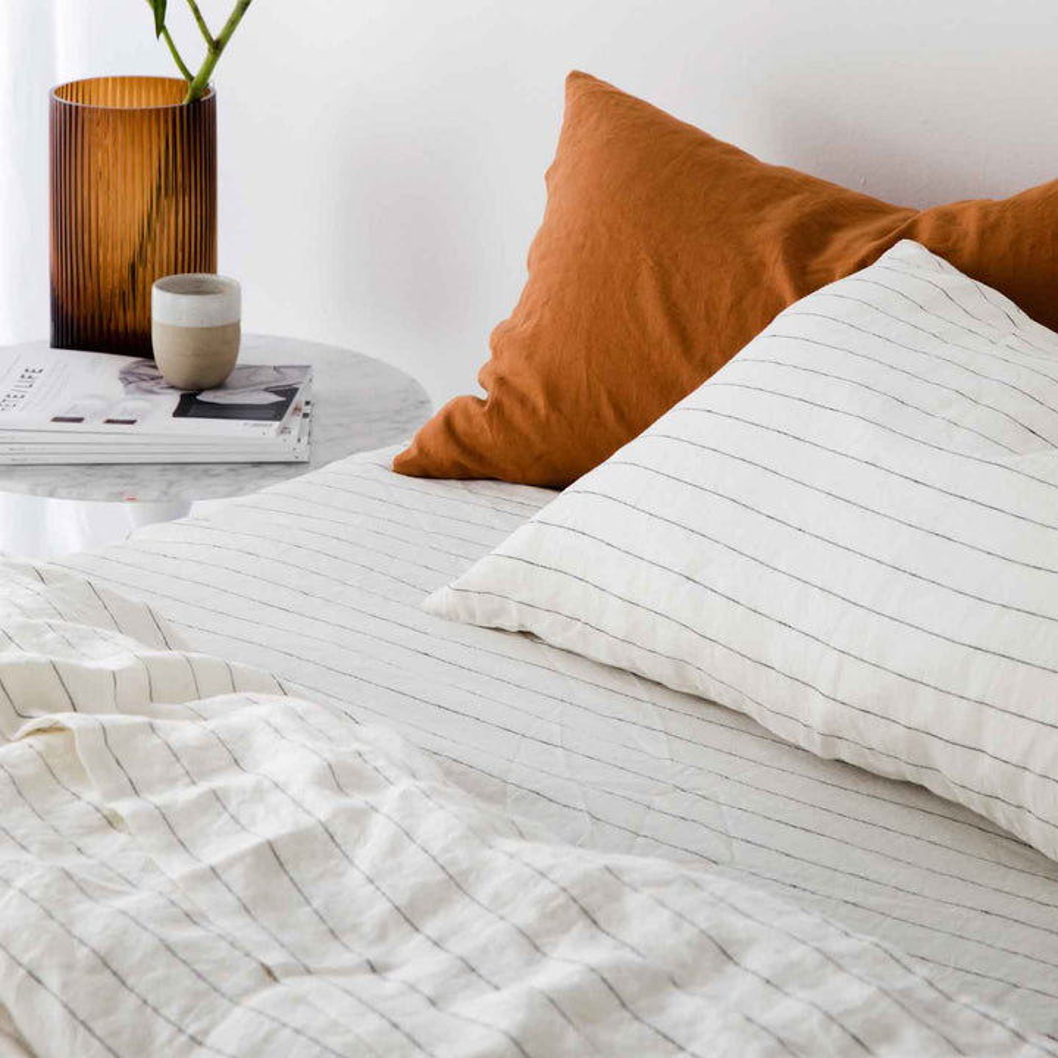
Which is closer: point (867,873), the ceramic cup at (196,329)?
point (867,873)
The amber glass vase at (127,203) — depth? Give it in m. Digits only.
2.02
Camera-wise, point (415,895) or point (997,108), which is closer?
point (415,895)
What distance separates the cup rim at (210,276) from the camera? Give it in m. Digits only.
1.99
